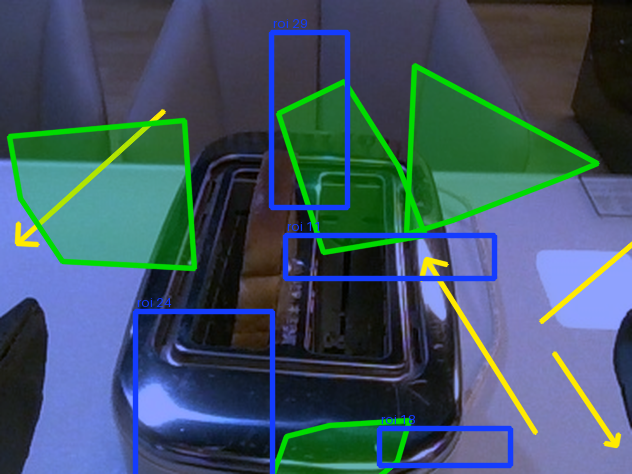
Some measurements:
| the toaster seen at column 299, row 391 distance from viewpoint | 29.0 cm. |
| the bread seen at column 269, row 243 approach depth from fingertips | 19.4 cm. |
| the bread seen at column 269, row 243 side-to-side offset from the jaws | Left by 1.0 cm. |
